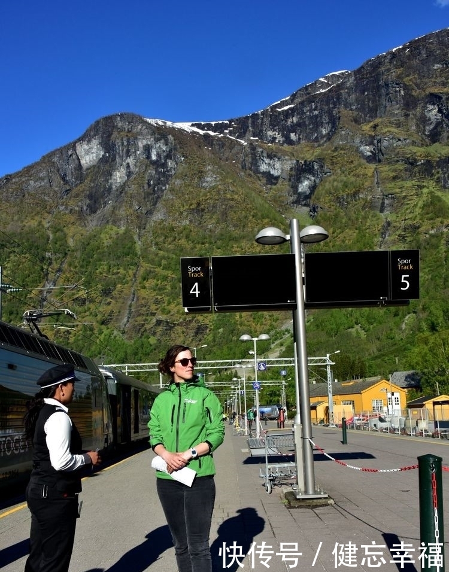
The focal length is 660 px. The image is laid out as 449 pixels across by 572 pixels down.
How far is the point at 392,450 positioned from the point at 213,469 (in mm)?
18462

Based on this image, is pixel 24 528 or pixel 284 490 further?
pixel 284 490

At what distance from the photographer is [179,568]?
4.86 m

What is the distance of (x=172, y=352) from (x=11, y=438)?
8.26m

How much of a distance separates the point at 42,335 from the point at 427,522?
1764 cm

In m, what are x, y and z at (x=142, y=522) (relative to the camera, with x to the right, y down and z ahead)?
(-1.18, 3.41, 9.52)

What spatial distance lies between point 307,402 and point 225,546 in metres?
3.87

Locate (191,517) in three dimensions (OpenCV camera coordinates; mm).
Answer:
(-234, 1633, 4652)

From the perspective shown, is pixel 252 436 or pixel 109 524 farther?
pixel 252 436

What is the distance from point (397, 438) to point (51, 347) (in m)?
18.8

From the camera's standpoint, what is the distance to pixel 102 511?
1079 cm

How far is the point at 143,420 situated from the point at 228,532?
1059 inches

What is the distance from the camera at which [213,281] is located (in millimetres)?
12641

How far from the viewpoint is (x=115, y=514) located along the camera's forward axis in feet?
33.8

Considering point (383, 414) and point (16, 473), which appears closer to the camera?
point (16, 473)

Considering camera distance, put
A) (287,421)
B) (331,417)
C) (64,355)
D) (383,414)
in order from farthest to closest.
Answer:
(287,421), (331,417), (383,414), (64,355)

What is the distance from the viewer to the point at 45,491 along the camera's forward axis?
439cm

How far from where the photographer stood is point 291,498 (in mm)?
10492

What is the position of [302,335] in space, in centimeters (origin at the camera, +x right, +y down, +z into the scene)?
(134, 84, 1130)

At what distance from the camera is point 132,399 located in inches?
1216

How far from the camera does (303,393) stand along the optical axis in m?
10.9

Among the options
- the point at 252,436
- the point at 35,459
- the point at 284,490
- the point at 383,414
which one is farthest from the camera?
the point at 383,414

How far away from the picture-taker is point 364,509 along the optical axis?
9.57 m
